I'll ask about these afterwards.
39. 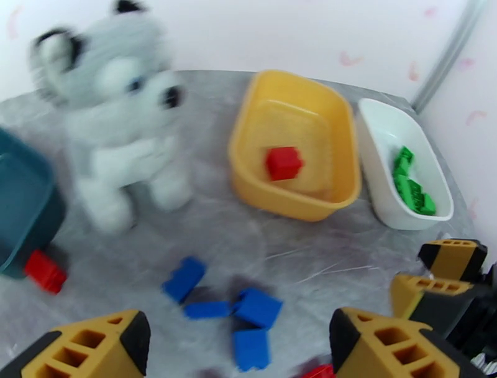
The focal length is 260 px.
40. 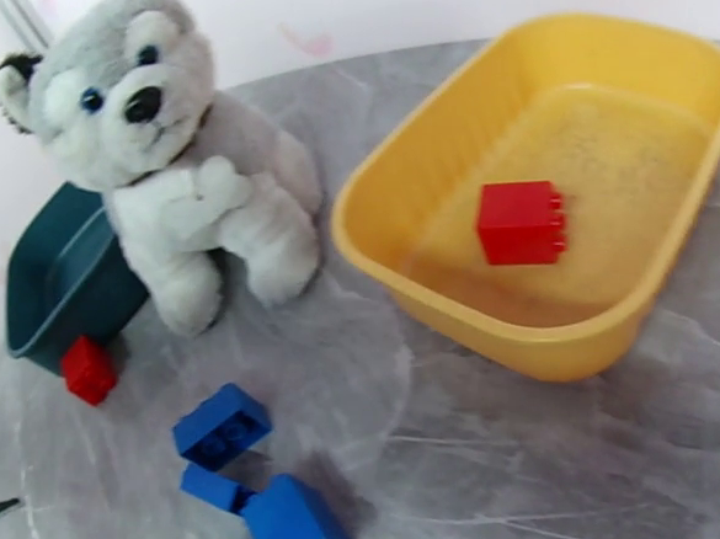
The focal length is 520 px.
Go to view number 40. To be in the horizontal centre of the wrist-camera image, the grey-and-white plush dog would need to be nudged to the right.
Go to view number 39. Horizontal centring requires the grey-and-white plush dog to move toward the right.
